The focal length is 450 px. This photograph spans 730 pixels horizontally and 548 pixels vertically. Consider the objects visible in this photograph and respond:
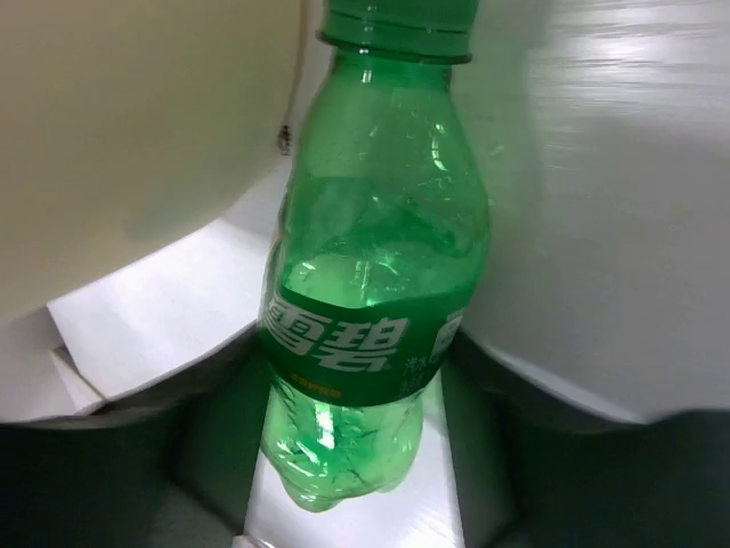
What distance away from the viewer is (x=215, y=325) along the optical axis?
27.2cm

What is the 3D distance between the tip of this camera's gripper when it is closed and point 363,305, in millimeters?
50

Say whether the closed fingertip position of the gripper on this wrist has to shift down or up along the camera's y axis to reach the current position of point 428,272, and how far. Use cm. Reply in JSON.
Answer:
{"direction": "up", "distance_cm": 1.9}

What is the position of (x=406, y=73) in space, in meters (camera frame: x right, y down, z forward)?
(0.007, -0.042, 0.095)

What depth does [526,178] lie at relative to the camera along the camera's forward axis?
0.378 ft

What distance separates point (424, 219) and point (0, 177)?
0.292 feet

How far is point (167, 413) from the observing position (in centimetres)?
7.2

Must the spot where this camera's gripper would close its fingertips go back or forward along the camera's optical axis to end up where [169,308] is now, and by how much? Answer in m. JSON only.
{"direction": "forward", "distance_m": 0.160}

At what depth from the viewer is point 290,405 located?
0.125 meters

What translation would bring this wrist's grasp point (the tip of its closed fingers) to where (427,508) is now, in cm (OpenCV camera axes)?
(3.0, 9.1, 5.6)

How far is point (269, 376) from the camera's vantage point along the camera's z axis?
0.435 feet

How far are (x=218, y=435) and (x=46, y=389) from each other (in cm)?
82.3

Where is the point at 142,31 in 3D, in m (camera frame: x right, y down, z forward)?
(-0.050, -0.051, 0.095)

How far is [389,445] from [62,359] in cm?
73.5

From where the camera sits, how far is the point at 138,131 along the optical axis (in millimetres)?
107

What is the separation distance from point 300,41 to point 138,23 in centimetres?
5.7

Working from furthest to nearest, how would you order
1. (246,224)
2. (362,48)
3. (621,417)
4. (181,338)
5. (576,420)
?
1. (181,338)
2. (246,224)
3. (621,417)
4. (362,48)
5. (576,420)

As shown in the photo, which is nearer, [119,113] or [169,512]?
[169,512]

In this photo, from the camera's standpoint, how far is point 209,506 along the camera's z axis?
88 mm

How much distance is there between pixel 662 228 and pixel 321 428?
0.100 metres

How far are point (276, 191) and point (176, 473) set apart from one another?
4.95 inches

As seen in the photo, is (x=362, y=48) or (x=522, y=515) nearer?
(x=522, y=515)

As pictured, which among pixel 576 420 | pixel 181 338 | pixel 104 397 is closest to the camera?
pixel 576 420

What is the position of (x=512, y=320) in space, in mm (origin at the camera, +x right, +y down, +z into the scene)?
(42, 15, 135)

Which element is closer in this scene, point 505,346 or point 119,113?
point 119,113

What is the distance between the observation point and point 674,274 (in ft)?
0.334

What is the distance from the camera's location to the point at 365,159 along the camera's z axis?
0.321 ft
